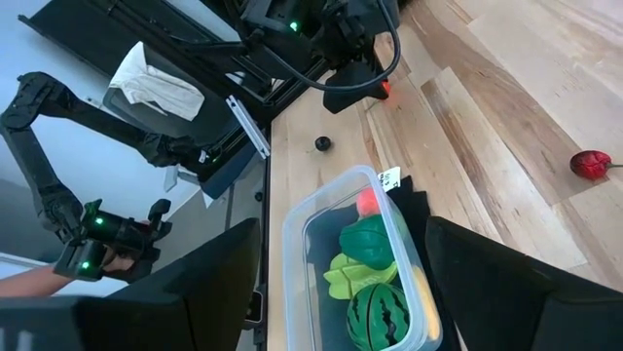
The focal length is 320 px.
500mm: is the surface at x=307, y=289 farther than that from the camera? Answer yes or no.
no
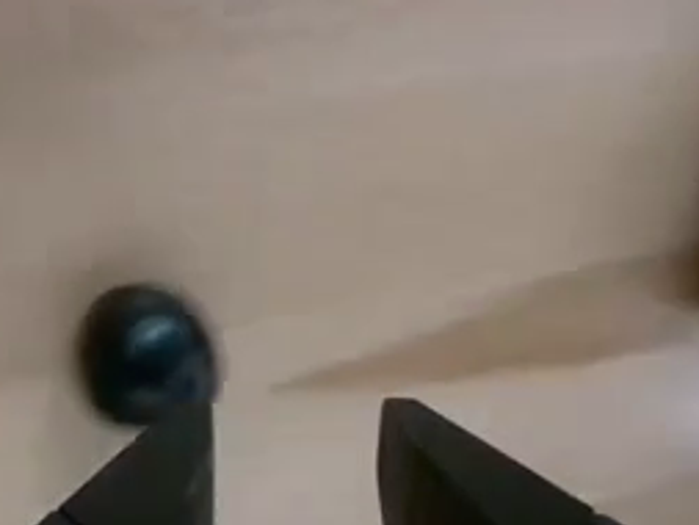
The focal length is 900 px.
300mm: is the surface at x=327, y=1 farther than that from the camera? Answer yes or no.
no
